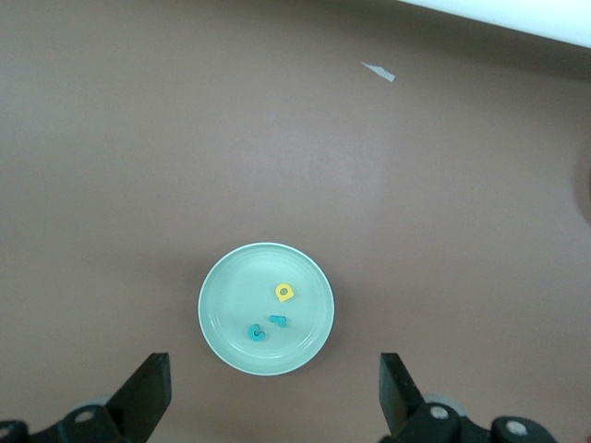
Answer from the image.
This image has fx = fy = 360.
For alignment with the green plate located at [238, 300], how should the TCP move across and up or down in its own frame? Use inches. left: 3.2 and down: 3.3
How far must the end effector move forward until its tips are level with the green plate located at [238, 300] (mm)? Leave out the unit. 369
